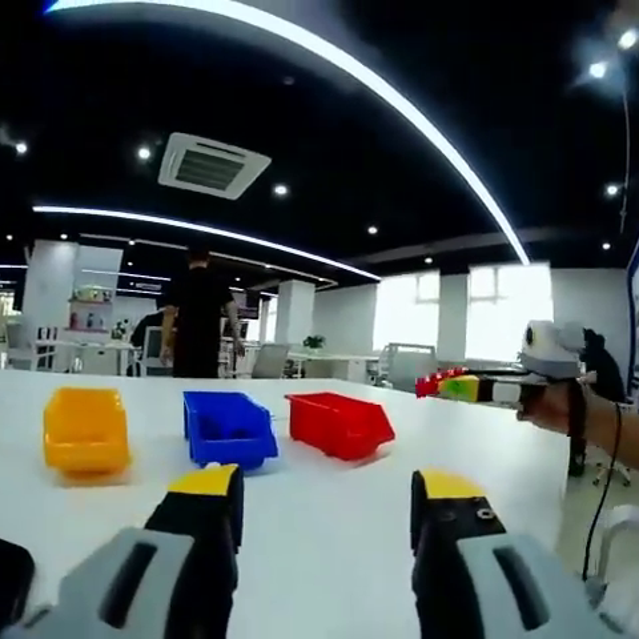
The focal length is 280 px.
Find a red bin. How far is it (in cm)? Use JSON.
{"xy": [346, 426], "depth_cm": 40.9}
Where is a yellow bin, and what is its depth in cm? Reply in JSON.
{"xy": [83, 418], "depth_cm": 31.1}
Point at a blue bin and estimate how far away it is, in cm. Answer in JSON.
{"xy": [225, 426], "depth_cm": 45.7}
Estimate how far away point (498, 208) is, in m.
2.352
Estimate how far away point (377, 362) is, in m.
4.650
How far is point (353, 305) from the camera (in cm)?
587.6
